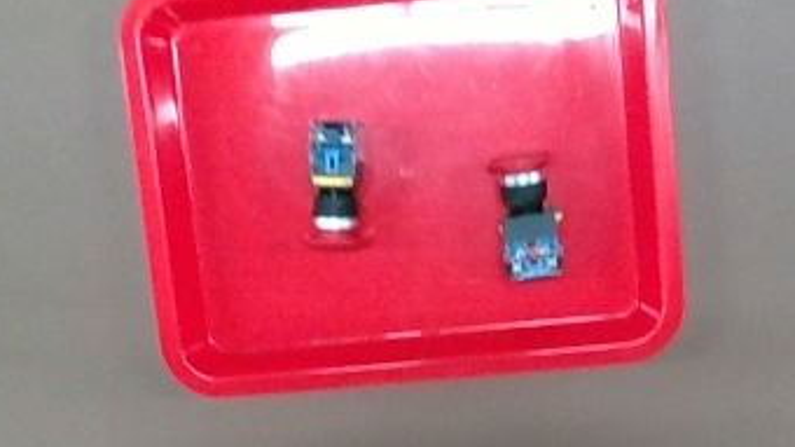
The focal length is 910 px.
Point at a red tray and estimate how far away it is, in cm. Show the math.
Pixel: (475, 54)
Endpoints: (144, 194), (672, 140)
Span in the image = √((672 - 144)² + (194 - 140)²) = 531 px
Real span ≈ 32.9 cm
Depth = focal length × real span / span in the image = 910 × 32.9 / 531 = 56.4 cm
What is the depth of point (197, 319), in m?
0.596
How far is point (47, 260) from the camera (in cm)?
60.7
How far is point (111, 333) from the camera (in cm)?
61.2
